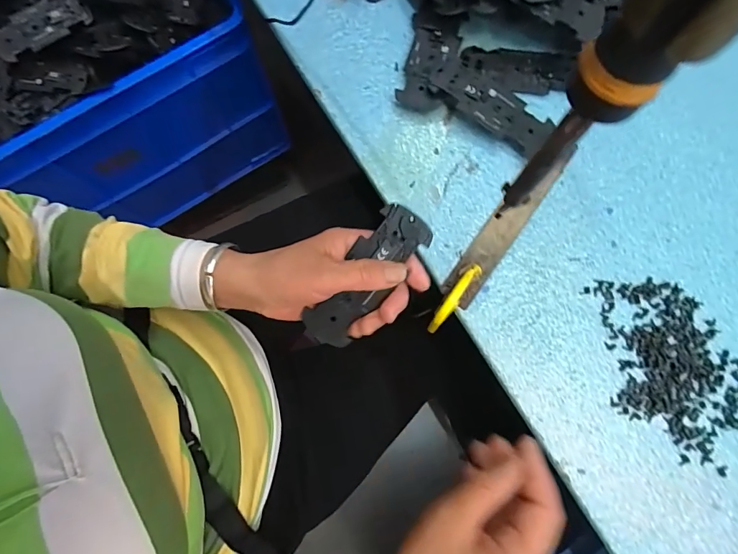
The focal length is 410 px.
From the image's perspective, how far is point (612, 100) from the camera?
0.123 metres

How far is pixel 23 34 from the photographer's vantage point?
53.5cm

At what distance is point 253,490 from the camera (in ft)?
1.246

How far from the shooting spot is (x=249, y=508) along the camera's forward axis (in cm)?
37.4

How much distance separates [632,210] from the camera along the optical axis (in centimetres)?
36.9

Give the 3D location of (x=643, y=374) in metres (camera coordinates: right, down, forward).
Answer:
(0.226, 0.080, 0.335)

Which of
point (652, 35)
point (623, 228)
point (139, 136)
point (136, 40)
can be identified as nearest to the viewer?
point (652, 35)

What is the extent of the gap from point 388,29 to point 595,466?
444 mm

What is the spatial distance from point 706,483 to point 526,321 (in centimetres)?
17.9

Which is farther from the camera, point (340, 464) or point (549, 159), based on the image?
point (340, 464)

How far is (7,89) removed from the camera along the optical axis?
55.2 cm

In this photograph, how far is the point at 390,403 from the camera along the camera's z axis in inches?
20.59

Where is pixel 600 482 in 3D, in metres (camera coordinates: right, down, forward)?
(0.181, 0.161, 0.318)

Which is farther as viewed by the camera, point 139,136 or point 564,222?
point 139,136

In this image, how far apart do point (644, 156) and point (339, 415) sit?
1.378 ft

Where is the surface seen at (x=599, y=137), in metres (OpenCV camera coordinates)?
(0.217, -0.132, 0.384)

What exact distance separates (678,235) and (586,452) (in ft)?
0.680

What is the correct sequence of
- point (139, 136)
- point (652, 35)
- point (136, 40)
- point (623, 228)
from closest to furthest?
point (652, 35), point (623, 228), point (136, 40), point (139, 136)

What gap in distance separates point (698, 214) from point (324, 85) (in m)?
0.368

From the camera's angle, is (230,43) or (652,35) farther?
(230,43)

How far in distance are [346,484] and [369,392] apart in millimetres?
107

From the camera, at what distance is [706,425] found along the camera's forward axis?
1.065ft

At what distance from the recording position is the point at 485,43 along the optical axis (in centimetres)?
41.0
